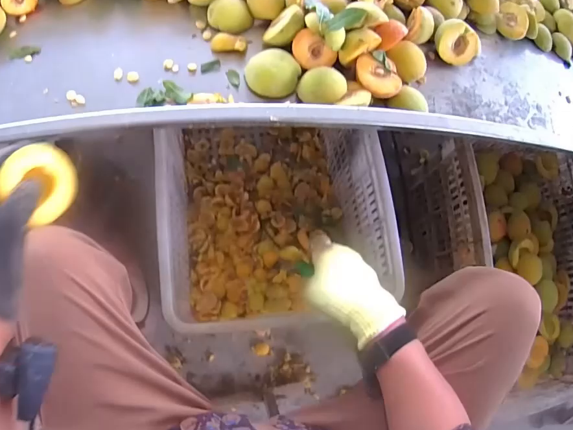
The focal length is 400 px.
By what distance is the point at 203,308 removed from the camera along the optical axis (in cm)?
70.5

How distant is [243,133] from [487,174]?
1.871 ft

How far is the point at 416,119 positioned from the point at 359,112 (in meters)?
0.074

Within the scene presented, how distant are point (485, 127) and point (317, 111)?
241 millimetres

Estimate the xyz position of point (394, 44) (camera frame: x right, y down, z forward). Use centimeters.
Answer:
(16.5, -23.3, 51.2)

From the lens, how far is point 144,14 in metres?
0.548

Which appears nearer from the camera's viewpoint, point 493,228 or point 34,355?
point 34,355

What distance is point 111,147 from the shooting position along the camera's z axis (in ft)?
2.820

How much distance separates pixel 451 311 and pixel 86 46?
0.613 metres

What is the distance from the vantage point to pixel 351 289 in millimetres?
430

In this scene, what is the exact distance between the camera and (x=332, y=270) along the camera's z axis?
1.472 ft

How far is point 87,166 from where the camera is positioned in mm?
750

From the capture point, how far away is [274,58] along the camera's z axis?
1.567 feet

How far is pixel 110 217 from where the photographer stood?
2.391 ft

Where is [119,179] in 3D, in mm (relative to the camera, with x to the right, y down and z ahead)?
(-356, -81, 811)

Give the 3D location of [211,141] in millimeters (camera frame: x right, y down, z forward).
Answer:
(-170, -170, 911)

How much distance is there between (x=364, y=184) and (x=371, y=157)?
0.187 ft

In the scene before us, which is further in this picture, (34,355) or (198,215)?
(198,215)

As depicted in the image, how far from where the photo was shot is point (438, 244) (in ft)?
2.695

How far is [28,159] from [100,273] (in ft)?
0.517
